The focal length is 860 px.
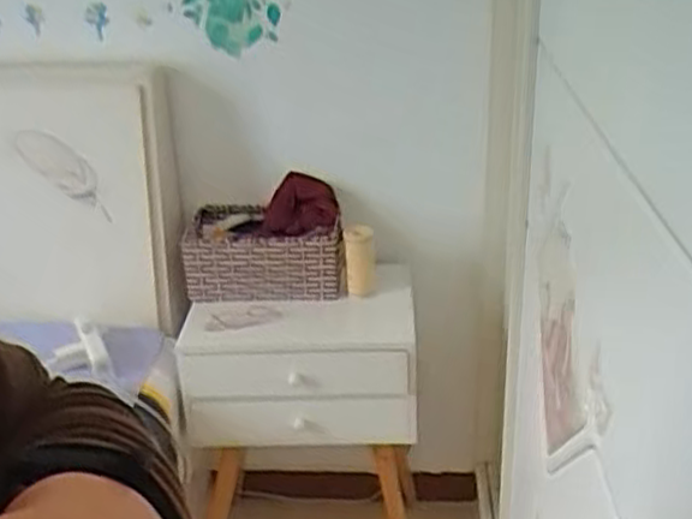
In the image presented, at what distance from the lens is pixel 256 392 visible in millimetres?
1434

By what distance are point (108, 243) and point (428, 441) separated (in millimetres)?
832

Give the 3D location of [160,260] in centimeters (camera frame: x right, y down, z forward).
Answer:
(-31.9, 0.1, 148.4)

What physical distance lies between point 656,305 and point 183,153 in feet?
3.083

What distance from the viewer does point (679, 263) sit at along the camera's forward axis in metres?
0.744

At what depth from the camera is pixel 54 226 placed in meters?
1.466

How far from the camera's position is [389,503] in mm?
1557

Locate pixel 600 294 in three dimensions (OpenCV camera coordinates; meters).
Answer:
(0.264, 0.037, 0.888)

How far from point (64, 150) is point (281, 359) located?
1.636 ft

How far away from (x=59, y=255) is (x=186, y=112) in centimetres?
32.8

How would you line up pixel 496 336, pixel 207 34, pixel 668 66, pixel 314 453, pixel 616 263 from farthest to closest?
pixel 314 453
pixel 496 336
pixel 207 34
pixel 616 263
pixel 668 66

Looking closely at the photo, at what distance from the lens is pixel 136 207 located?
1.448 m

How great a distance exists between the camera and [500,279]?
1424 millimetres

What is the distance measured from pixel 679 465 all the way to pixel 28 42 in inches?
47.13

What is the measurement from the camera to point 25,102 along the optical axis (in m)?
1.431

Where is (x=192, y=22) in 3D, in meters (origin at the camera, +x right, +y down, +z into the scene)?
(-0.250, -0.387, 1.404)

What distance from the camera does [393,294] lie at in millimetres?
1479

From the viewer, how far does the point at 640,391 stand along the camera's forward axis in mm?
986

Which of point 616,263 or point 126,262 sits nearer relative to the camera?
point 616,263

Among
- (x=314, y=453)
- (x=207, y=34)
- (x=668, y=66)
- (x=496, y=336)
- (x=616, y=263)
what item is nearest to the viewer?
(x=668, y=66)

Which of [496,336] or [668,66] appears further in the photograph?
[496,336]

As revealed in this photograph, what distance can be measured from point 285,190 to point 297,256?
142 millimetres

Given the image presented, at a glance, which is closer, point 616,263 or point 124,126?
point 616,263
